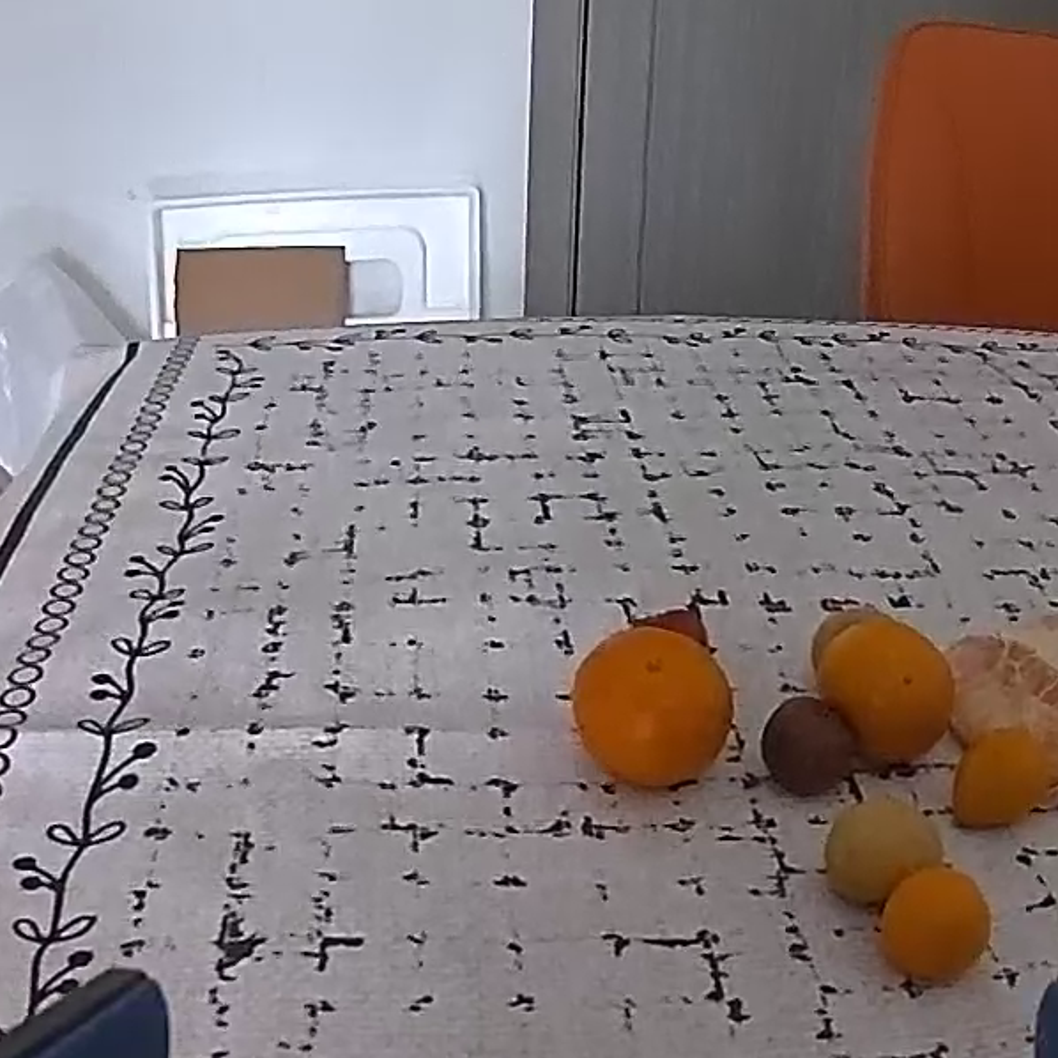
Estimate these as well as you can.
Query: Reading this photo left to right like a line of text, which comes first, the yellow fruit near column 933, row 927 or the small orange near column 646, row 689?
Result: The small orange
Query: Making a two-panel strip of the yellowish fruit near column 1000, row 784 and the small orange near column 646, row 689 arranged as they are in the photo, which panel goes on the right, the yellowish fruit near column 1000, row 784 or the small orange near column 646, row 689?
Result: The yellowish fruit
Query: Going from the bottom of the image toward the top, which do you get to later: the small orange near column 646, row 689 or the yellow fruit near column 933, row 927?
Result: The small orange
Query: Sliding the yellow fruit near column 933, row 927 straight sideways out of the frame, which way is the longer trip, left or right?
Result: Left
